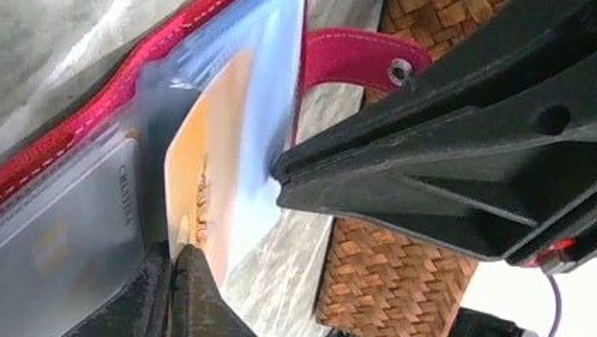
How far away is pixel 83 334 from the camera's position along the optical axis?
85 millimetres

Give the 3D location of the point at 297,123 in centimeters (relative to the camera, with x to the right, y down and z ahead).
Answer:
(-0.1, -1.6, 22.8)

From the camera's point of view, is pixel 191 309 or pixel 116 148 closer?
pixel 191 309

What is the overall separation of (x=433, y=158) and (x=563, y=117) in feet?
0.112

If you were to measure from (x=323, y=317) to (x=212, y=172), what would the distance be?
0.882 ft

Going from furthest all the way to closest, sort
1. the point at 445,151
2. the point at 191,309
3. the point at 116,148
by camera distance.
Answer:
1. the point at 445,151
2. the point at 116,148
3. the point at 191,309

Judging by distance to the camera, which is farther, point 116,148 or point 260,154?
point 260,154

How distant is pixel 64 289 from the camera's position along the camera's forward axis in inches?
5.12

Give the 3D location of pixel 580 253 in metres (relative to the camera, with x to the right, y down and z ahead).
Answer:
(0.088, 0.027, 0.207)

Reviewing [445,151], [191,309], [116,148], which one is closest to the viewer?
[191,309]

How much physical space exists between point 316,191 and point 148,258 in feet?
0.257

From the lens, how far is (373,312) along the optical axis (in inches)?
15.05

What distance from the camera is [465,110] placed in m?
0.183

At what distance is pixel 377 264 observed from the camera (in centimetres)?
35.8

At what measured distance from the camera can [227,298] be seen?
0.248 m

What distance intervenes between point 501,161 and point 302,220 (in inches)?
5.01

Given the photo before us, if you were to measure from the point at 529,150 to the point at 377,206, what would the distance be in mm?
48

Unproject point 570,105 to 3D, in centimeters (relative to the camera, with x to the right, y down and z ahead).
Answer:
(6.8, -1.6, 16.6)

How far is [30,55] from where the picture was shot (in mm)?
103

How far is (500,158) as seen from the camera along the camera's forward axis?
0.636 ft

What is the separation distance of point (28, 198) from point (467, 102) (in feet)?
0.417

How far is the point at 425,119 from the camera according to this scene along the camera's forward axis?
0.188 metres
